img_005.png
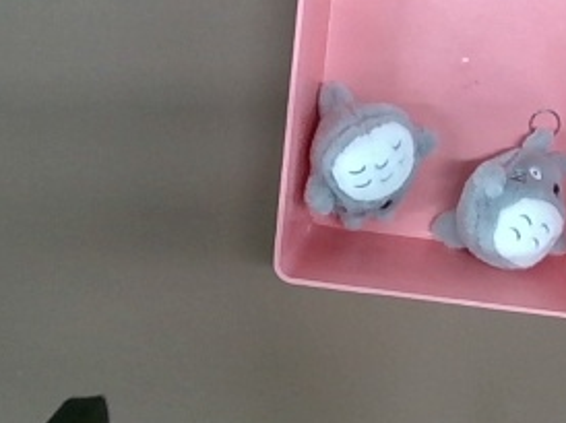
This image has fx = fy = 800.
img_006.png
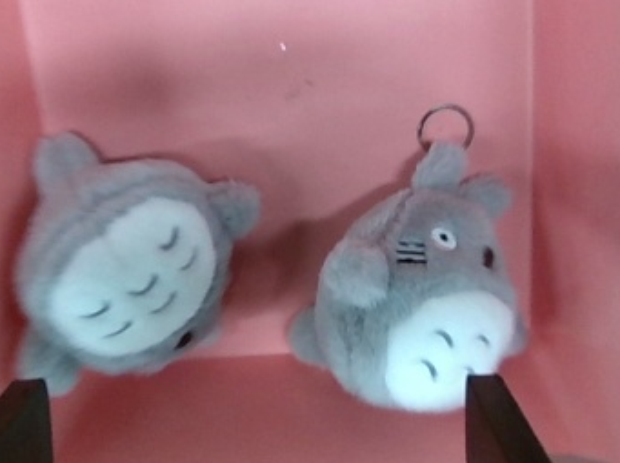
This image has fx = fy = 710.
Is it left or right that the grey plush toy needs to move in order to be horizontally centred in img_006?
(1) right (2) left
(1) right
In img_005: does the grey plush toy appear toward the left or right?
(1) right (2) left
(1) right
